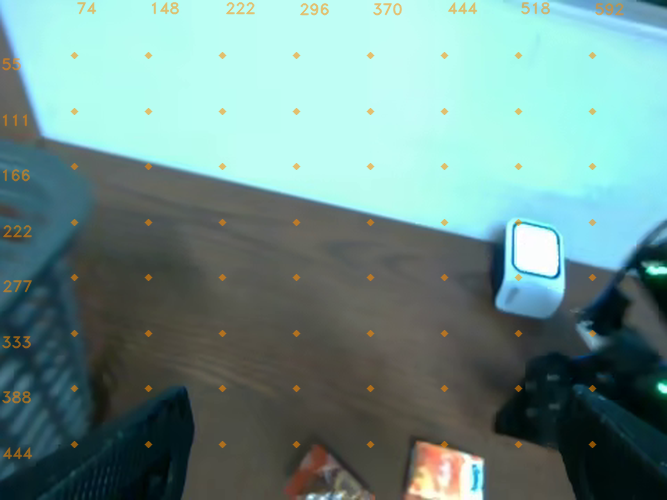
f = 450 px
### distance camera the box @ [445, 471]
43.1 centimetres.

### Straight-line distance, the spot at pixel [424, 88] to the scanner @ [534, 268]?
28.9 centimetres.

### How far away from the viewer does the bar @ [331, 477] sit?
41.4 centimetres.

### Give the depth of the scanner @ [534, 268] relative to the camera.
60.2 centimetres.

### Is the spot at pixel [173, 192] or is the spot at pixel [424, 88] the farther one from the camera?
The spot at pixel [173, 192].

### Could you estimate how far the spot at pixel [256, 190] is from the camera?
75.2 centimetres.

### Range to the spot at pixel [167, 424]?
8.9 centimetres.

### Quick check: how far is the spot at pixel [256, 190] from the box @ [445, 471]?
50.5 centimetres.

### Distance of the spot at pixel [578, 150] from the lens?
60.5 centimetres.

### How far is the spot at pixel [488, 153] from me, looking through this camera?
63.7 centimetres.

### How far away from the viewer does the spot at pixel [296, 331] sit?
56.6 centimetres.

